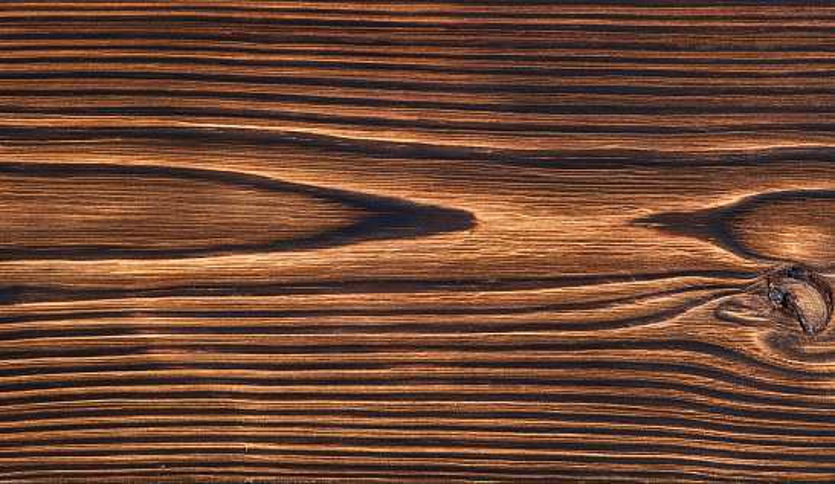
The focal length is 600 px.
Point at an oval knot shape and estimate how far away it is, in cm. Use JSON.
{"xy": [800, 296], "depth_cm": 13.6}
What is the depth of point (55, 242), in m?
0.14
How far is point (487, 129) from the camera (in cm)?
13.6
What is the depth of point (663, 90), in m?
0.14
